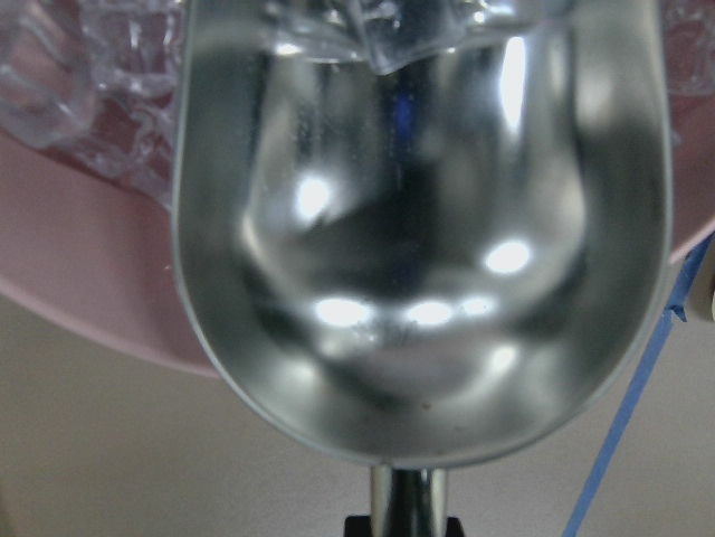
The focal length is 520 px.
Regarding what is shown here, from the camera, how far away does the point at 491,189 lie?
11.5 cm

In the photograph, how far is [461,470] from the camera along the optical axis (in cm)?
29.7

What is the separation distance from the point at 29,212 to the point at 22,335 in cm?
12.5

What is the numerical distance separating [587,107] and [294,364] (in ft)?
0.280

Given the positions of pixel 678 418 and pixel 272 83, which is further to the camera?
pixel 678 418

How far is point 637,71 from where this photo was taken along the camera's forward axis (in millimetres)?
111

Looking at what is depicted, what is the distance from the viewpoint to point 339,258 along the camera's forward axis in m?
0.117

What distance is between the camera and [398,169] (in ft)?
0.386

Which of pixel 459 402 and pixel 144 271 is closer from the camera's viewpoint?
pixel 459 402

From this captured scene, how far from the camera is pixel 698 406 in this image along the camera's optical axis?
302 mm

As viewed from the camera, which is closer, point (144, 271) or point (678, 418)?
point (144, 271)

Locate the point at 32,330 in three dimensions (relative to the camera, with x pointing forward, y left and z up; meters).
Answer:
(0.214, 0.136, -0.027)

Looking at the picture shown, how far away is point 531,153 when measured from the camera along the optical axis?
0.116 metres

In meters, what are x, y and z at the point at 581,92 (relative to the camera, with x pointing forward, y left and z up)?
(0.115, -0.050, 0.039)

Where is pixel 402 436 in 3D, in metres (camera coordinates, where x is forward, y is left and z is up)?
(0.105, -0.009, -0.034)

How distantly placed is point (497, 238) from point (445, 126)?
0.028 m

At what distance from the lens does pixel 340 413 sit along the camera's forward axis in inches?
4.22

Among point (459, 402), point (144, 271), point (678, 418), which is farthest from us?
point (678, 418)

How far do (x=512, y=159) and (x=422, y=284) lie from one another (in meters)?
0.034

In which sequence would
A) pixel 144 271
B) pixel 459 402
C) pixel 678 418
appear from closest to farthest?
pixel 459 402
pixel 144 271
pixel 678 418

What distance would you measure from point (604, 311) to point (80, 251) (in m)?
0.120

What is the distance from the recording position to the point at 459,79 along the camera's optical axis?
0.389ft

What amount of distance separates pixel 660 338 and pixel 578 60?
0.208 meters
